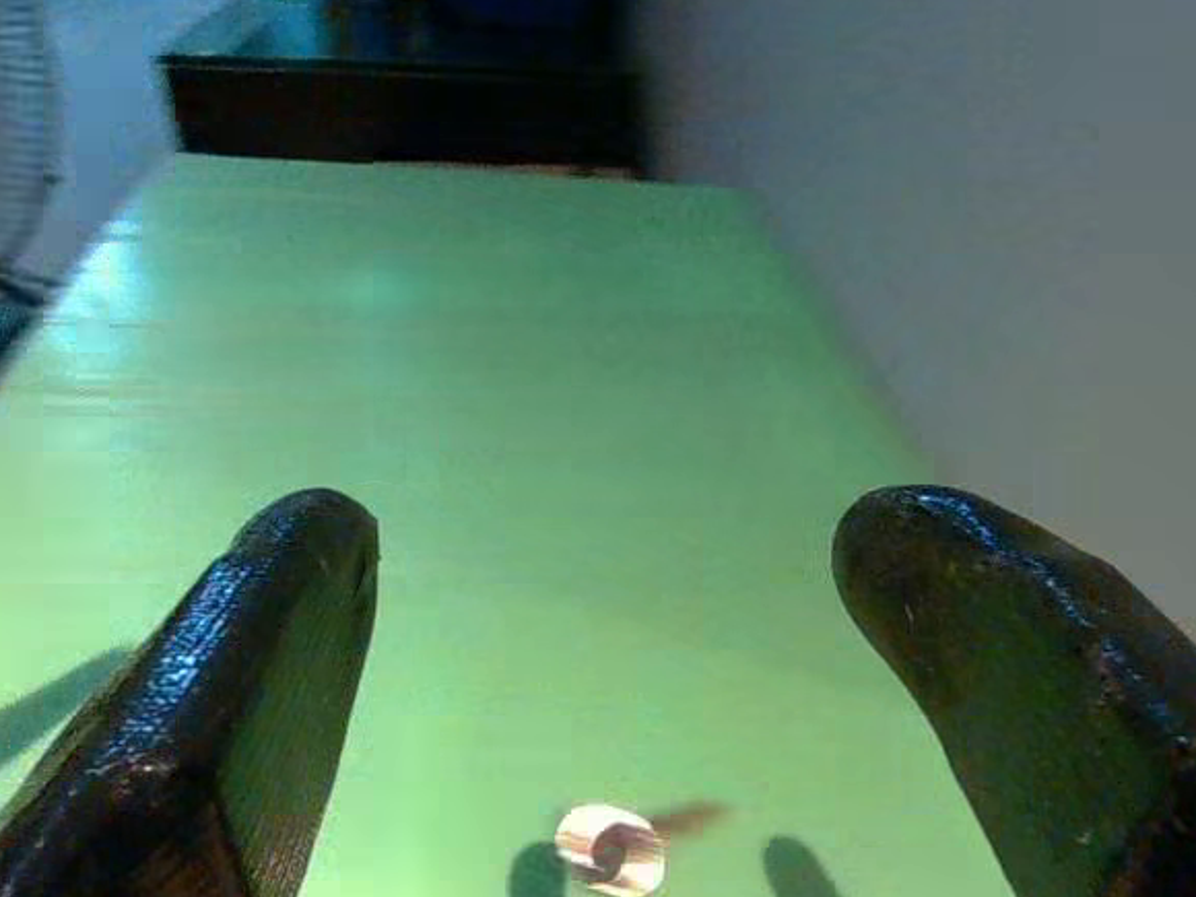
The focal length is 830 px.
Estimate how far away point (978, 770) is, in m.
0.083
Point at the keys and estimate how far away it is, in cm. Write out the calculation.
Location: (609, 846)
Opposite edges: (559, 851), (662, 851)
Size in pixels = 662 - 559 = 103 px
True size ≈ 3.0 cm
Distance from the camera = focal length · true size / size in pixels = 830 · 3.0 / 103 = 24.2 cm
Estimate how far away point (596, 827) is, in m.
0.245
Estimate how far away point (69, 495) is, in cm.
36.2
